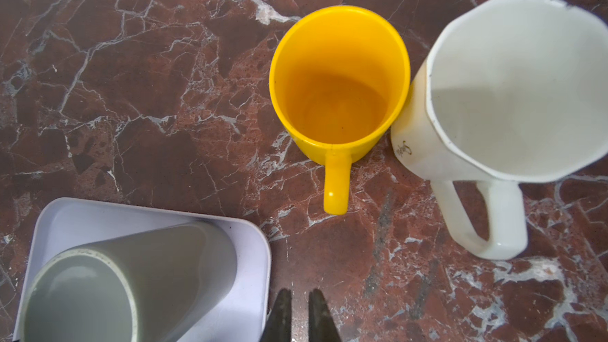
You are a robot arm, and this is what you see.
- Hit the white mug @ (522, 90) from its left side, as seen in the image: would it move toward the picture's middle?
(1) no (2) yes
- 1
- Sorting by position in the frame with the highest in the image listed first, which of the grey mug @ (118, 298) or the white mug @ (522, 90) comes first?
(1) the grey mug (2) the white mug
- 2
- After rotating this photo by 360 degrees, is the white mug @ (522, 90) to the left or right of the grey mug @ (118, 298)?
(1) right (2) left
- 1
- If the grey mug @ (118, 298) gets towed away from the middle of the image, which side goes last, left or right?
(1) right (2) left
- 1
